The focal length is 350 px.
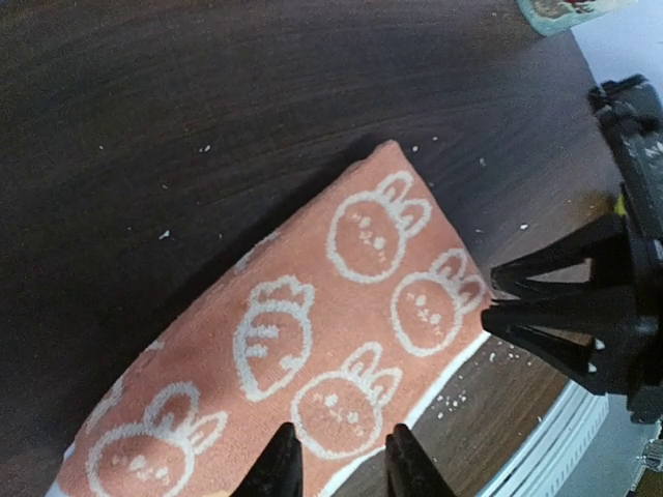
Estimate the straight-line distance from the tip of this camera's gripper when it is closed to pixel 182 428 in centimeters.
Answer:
7.6

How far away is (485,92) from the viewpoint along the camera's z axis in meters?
0.258

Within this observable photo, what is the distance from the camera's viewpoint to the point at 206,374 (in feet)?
0.446

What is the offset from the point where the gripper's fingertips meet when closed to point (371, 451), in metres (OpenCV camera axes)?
(0.016, 0.050, 0.074)

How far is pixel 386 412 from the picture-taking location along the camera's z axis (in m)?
0.177

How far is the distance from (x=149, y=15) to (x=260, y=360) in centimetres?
19.8

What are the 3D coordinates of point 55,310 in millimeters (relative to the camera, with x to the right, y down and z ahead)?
(-132, 24, 124)

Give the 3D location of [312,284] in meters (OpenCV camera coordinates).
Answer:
(-0.013, 0.012, 0.167)

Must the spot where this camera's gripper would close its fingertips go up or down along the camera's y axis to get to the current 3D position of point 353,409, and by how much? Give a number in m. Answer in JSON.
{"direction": "down", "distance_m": 0.026}

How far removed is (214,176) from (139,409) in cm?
11.3

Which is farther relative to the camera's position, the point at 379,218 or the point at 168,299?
the point at 379,218

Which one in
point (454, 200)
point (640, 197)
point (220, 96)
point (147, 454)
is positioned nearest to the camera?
point (640, 197)

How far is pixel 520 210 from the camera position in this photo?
266 mm

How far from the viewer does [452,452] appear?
22.1 centimetres

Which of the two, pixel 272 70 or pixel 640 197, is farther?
pixel 272 70

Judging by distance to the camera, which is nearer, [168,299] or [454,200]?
[168,299]

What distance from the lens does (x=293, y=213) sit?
179 mm

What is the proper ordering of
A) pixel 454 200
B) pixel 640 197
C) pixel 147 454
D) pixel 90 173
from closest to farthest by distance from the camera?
pixel 640 197 < pixel 147 454 < pixel 90 173 < pixel 454 200

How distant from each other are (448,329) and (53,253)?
0.219 metres

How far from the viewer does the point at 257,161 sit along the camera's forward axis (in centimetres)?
17.2

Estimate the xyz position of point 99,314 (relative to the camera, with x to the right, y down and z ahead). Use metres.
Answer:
(-0.111, 0.026, 0.134)

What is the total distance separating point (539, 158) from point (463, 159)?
4.49 inches

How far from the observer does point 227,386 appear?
14.1cm

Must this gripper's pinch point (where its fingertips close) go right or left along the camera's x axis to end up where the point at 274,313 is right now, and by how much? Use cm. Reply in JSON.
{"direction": "left", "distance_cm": 3.1}

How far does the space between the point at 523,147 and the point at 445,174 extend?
0.114 metres

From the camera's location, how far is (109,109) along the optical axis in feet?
0.451

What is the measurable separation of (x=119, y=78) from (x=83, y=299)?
0.370 ft
